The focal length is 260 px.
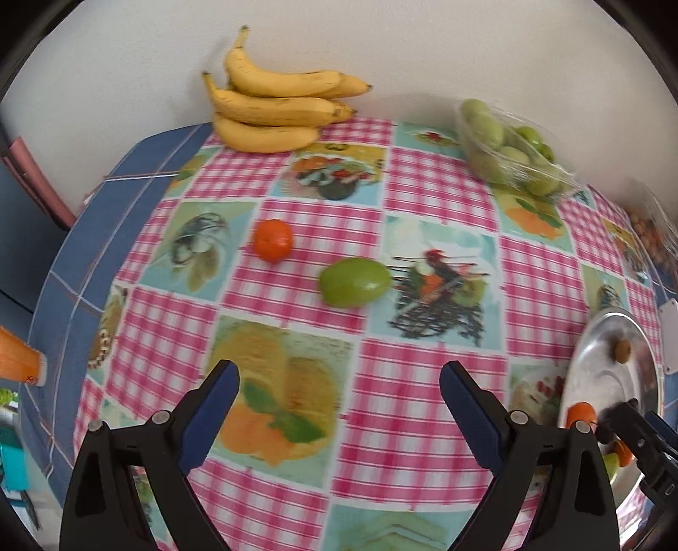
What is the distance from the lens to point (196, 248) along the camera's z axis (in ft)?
0.793

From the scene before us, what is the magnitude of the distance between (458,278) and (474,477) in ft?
0.555

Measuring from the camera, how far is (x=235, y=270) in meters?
0.227

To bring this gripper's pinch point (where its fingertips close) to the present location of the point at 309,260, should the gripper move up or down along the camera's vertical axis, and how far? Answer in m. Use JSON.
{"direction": "up", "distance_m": 0.062}

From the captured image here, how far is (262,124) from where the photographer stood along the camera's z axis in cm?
28.3

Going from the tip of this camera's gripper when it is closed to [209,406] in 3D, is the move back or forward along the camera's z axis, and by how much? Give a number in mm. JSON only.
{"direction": "back", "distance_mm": 50}

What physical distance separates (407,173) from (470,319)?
0.178 metres

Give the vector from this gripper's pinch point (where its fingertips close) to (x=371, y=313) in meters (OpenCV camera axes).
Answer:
(0.027, -0.017, 0.073)

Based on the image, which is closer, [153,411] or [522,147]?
[153,411]

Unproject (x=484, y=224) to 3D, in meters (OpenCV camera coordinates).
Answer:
(0.151, -0.069, 0.233)

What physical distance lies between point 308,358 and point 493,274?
0.180m

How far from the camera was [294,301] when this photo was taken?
0.211 meters

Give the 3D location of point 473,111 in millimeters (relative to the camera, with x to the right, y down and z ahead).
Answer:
(168, -222, 231)

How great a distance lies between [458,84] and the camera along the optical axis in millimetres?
253

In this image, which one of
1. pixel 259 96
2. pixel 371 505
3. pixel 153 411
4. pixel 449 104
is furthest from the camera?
pixel 449 104

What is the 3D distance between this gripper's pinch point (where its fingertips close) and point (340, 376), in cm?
6.0

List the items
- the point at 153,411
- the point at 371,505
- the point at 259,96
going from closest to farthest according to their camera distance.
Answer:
the point at 371,505
the point at 153,411
the point at 259,96

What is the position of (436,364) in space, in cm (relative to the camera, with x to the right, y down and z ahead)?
(7.5, 5.6, 18.3)

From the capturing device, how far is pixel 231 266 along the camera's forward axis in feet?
0.750

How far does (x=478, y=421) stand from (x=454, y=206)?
0.753 feet

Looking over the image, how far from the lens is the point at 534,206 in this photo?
24.7 centimetres

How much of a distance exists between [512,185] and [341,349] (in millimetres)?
276

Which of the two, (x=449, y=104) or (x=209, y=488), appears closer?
(x=209, y=488)

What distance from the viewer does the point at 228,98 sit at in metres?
0.248

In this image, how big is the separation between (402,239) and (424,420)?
156mm

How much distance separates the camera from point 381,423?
167mm

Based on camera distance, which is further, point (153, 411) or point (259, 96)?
point (259, 96)
